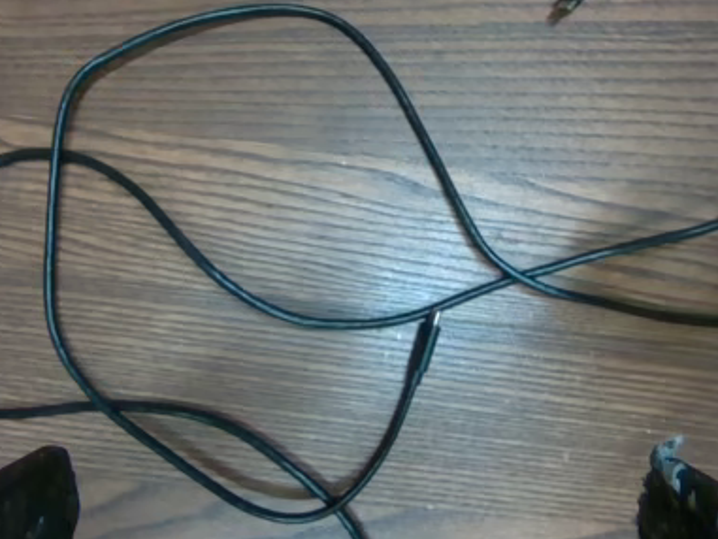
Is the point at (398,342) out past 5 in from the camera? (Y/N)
Y.

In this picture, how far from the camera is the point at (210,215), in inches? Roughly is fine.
I'd say 12 in.

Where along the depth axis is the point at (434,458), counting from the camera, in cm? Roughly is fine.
About 29 cm.

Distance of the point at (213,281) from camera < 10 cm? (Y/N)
N.

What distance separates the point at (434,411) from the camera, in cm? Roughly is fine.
29 cm.

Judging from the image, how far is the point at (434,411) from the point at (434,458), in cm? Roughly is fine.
Estimated: 2 cm.

